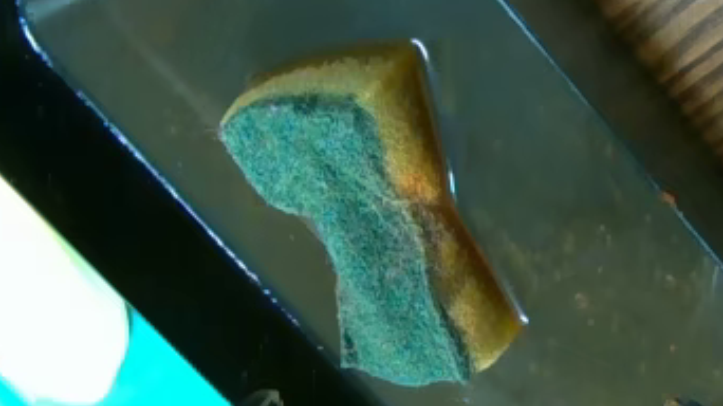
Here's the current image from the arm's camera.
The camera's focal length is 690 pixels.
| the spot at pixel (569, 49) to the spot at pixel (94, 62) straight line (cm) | 18.2 |
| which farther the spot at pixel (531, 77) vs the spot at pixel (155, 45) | spot at pixel (155, 45) |
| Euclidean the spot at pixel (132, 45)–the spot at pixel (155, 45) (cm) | 1.1 |
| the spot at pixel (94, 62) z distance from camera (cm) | 24.6 |
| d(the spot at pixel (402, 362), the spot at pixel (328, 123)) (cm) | 7.5 |
